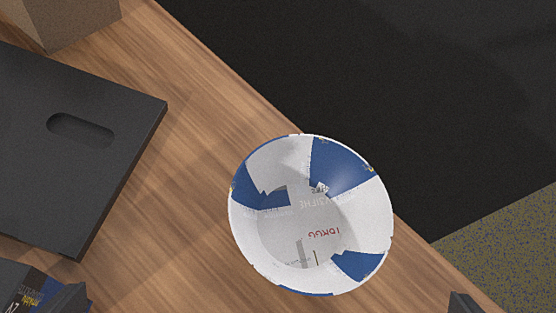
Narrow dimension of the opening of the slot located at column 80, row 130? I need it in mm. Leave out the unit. 15
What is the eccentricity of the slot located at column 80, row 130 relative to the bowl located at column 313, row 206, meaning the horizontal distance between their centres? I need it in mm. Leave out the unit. 146
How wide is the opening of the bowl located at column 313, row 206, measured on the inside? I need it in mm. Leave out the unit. 90
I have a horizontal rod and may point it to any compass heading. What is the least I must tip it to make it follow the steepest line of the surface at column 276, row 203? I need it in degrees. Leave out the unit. 0
